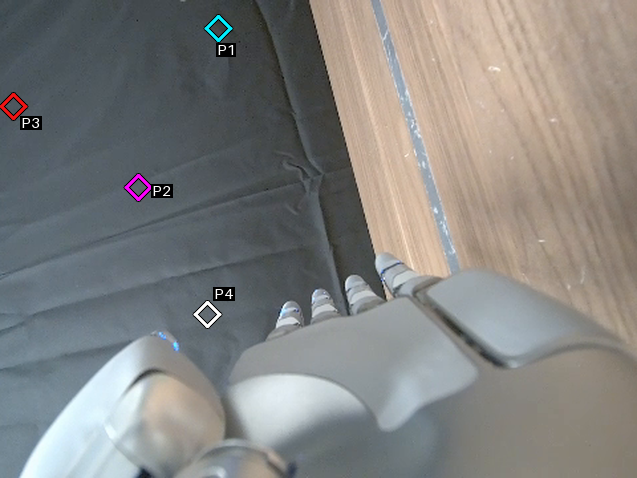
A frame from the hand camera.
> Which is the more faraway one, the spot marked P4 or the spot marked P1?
spot marked P1
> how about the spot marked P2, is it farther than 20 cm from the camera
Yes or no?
yes
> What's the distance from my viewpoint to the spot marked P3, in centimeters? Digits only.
54.9
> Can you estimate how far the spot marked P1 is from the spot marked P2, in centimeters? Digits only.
33.5
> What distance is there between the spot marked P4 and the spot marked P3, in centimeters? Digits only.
60.0
